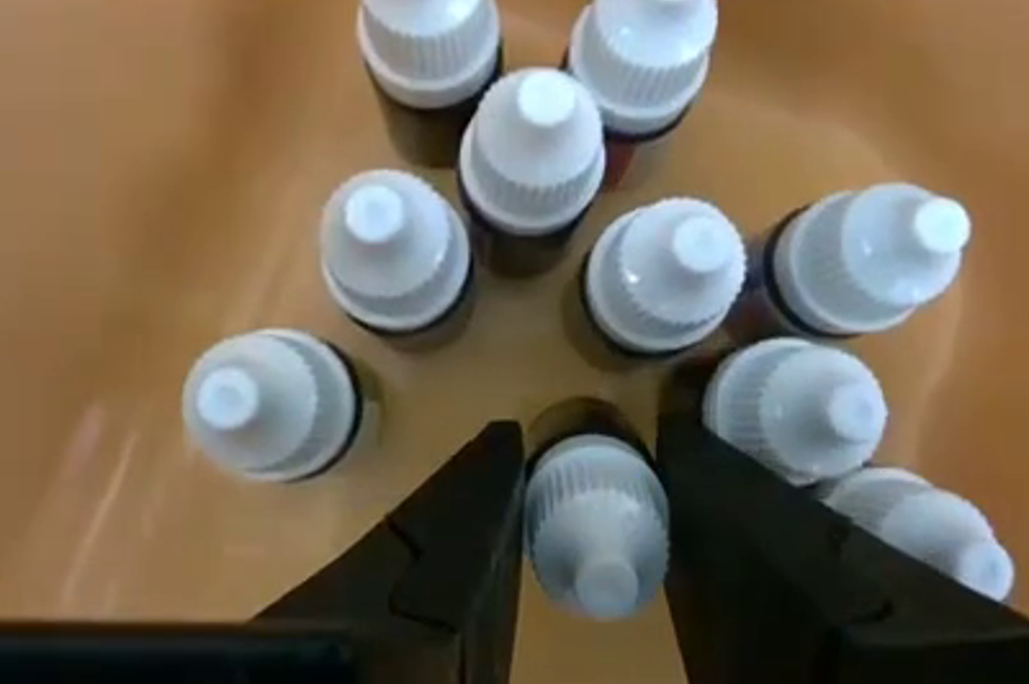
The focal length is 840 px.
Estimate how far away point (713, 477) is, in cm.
8.6
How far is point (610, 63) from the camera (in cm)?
9.6
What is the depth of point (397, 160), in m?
0.135
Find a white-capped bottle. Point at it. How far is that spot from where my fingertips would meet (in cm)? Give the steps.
Where the fingertips would meet: at (596, 459), depth ≈ 11.0 cm
White-capped bottle: at (590, 533), depth ≈ 8.8 cm
Forward = object depth - fingertip depth = 8.8 - 11.0 = -2.2 cm
Right of the fingertips ≈ -0.3 cm
Down from the fingertips ≈ 0.4 cm
Straight-line distance = √(forward² + right² + down²) = √((-2.2)² + (-0.3)² + 0.4²) = 2.3 cm
